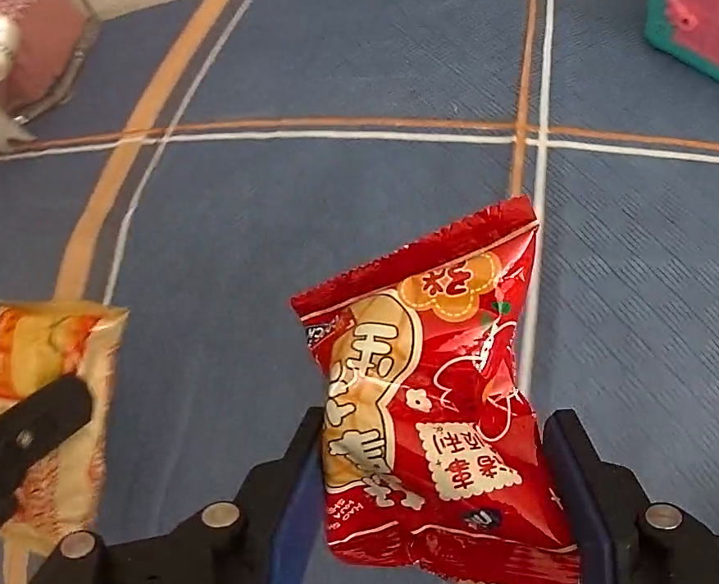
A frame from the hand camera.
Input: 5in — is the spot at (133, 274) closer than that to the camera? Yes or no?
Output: no
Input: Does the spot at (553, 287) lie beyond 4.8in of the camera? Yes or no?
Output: yes
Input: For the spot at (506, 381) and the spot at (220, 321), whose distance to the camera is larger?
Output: The spot at (220, 321) is farther.
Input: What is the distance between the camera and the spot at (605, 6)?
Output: The camera is 8.5in from the spot at (605, 6).
